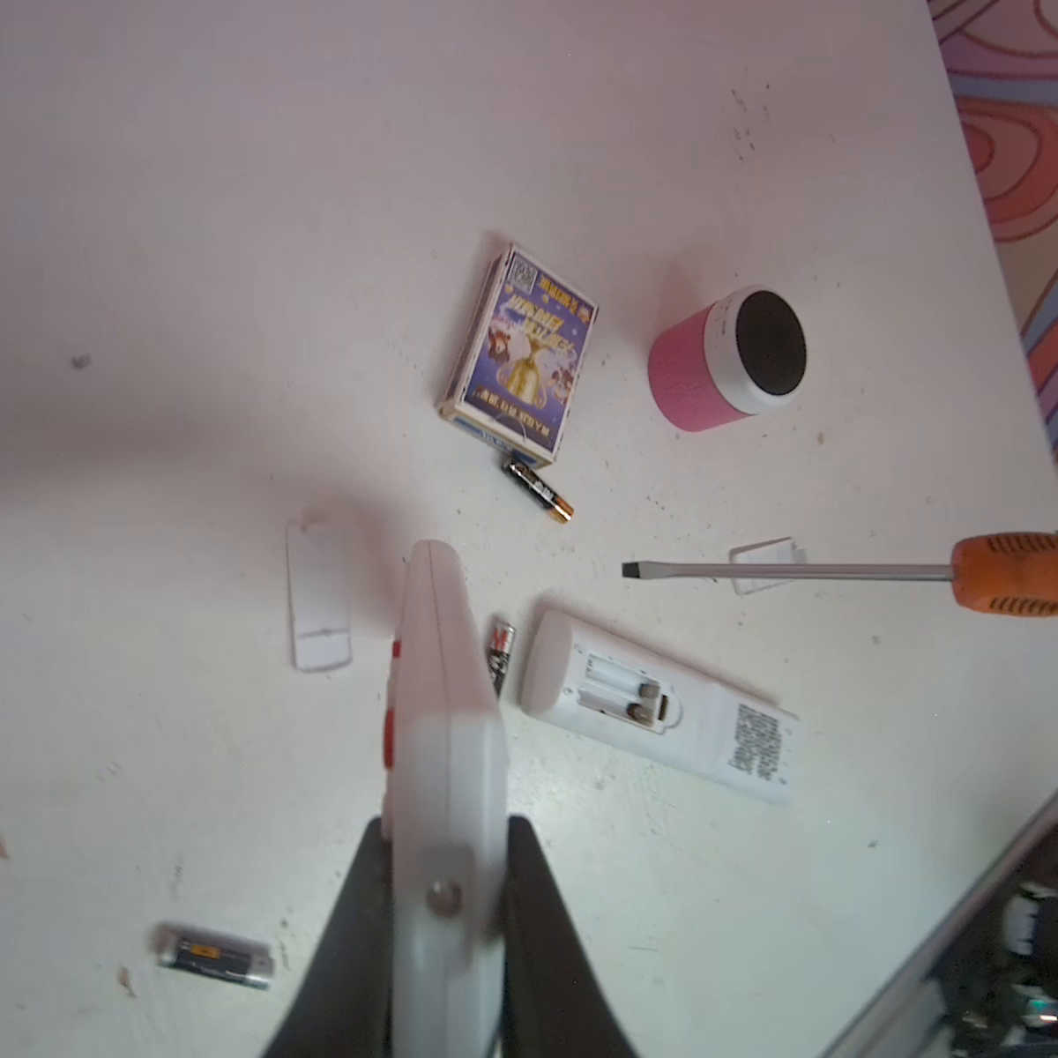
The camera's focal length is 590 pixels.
What is the true length of the small printed box, not its size in pixels?
9.1 centimeters.
Now determine: the small printed box or the battery at 222,957, which is farther from the camera?
The small printed box.
Edge to edge, how wide is the small printed box?
6.0 centimeters.
